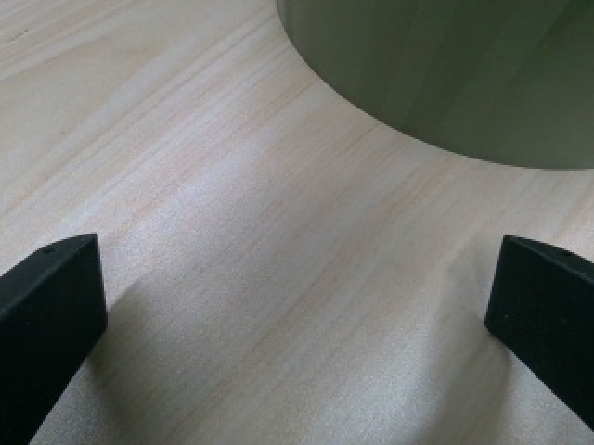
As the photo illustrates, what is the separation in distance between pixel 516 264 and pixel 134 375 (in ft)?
0.279

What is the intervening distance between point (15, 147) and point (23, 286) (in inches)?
2.97

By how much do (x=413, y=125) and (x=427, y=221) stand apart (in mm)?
29

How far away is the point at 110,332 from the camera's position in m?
0.092

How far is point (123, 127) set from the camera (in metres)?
0.120

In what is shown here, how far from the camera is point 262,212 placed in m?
0.111

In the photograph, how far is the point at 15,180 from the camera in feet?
0.356

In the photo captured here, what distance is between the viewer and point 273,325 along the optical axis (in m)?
0.097

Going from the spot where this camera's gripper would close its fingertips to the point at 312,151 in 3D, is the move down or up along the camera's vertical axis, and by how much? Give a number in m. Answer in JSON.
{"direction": "up", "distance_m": 0.029}

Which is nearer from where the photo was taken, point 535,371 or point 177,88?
point 535,371

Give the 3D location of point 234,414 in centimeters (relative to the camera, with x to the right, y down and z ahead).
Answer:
(-1.4, 4.2, 8.8)

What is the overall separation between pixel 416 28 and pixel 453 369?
0.079m

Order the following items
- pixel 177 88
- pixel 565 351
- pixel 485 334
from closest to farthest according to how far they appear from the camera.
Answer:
1. pixel 565 351
2. pixel 485 334
3. pixel 177 88

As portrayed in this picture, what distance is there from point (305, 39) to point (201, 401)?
11.0 centimetres

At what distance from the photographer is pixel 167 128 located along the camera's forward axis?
0.121m

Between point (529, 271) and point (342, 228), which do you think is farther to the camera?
point (342, 228)

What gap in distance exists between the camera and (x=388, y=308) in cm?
10.2

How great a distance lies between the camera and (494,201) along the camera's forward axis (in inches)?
4.65

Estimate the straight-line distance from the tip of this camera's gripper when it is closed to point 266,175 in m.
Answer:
0.023

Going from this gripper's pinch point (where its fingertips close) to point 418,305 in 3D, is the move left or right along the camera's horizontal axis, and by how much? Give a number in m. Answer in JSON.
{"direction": "right", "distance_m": 0.031}

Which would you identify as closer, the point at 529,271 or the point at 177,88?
the point at 529,271

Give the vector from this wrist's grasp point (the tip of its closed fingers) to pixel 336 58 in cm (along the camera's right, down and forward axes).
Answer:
(1.3, -5.6, 0.7)

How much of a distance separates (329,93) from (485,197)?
0.056 metres

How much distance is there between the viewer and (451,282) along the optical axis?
10.6 centimetres

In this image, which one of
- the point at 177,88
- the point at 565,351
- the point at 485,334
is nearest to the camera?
the point at 565,351

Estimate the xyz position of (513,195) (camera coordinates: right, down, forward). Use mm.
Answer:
(61, -8, 119)

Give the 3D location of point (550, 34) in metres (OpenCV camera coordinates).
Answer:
(0.050, -0.037, 0.084)
